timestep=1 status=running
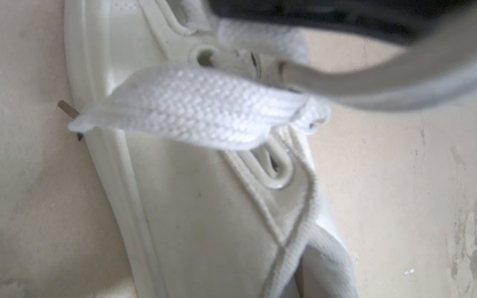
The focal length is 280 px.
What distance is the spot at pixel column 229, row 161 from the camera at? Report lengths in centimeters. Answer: around 8.4cm
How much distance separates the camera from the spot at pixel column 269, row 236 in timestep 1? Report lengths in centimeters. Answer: around 7.8cm
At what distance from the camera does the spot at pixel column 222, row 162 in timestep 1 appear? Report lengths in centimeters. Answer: around 8.5cm
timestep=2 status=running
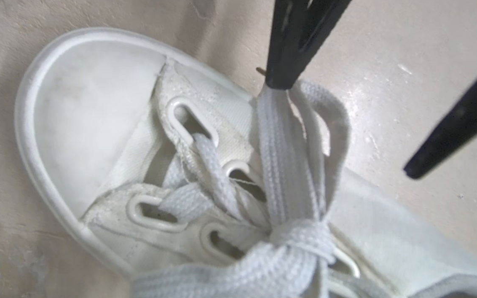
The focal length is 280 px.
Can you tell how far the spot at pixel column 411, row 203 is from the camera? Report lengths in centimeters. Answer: around 19.3cm
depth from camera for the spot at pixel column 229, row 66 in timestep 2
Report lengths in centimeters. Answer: around 16.7cm
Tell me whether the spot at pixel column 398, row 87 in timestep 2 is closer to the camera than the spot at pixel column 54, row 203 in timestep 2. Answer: no
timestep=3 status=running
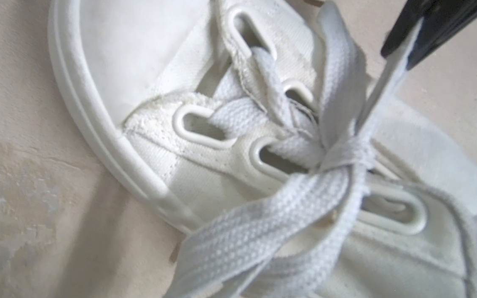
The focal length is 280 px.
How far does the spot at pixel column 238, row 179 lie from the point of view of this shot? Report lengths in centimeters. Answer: around 10.2cm
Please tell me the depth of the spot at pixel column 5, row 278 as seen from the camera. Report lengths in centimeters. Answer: around 11.4cm
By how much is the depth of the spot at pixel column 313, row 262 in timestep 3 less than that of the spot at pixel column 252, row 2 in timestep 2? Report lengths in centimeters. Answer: 9.1cm
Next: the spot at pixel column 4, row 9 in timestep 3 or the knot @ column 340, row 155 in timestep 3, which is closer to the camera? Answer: the knot @ column 340, row 155 in timestep 3
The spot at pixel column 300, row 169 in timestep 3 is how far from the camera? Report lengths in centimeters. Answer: around 10.1cm
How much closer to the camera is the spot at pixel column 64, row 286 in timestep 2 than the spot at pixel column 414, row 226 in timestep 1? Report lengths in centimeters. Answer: 14.0cm
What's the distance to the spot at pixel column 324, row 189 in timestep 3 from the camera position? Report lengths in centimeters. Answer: around 8.4cm
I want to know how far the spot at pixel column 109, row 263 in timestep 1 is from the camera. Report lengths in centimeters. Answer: around 12.6cm
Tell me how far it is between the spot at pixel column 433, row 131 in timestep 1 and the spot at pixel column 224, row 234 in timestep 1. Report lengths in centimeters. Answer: around 30.3cm
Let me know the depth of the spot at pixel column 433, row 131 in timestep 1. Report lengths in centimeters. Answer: around 31.1cm
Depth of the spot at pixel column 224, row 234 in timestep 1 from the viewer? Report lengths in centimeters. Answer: around 8.3cm
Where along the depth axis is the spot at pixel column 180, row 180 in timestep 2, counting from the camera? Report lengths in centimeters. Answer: around 10.8cm
